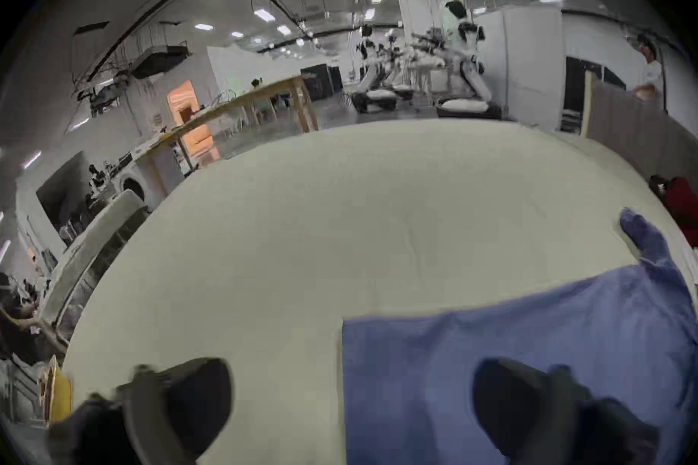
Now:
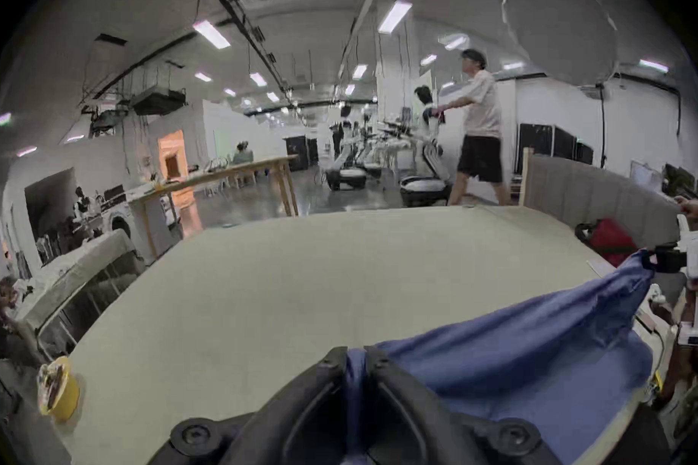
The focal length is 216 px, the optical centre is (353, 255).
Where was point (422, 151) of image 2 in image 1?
[459, 68]
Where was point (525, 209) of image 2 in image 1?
[589, 141]
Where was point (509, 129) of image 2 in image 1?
[557, 56]
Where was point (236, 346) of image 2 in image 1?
[193, 332]
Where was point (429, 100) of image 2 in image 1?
[463, 15]
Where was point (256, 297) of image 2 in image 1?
[236, 242]
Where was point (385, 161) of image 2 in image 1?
[417, 82]
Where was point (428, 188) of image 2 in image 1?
[469, 108]
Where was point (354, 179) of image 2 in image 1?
[383, 100]
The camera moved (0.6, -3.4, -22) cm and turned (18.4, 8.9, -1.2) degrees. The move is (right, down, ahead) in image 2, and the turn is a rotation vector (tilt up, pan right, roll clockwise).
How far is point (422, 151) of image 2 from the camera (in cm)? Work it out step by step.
Same point in image 1: (459, 68)
Lens distortion: too large to triangulate
Depth by eye ≈ 240.7 cm
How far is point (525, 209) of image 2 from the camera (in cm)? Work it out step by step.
Same point in image 1: (589, 141)
Lens distortion: too large to triangulate
Depth by eye ≈ 101.2 cm
